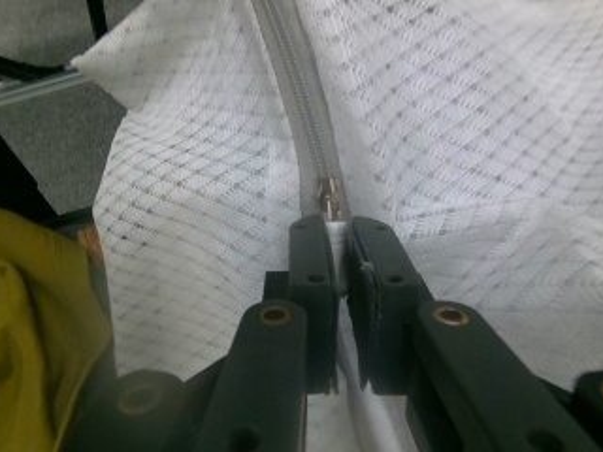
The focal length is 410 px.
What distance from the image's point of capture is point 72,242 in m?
0.283

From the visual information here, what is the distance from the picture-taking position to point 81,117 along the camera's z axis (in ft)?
3.738

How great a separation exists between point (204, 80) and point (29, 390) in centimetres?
19.7

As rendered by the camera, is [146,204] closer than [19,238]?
Yes

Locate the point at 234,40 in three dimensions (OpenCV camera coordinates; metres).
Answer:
(-0.017, -0.048, 0.105)

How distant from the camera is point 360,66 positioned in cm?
10.3

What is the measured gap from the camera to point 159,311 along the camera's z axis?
0.110 m

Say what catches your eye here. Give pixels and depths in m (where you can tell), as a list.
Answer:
- slider (330,200): 0.099 m
- mesh bag (505,142)

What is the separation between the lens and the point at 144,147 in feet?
0.359

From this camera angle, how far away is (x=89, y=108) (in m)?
1.153

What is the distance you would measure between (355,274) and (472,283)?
0.176ft

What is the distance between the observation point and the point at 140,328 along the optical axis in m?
0.111

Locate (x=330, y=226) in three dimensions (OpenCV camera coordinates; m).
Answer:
(0.007, 0.000, 0.095)

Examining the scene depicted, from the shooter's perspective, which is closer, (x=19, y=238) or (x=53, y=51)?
(x=19, y=238)

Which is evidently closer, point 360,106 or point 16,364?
point 360,106

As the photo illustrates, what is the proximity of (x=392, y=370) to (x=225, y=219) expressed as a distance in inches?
2.22

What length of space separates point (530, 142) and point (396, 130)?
0.049 m

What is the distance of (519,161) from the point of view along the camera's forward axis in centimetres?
12.7
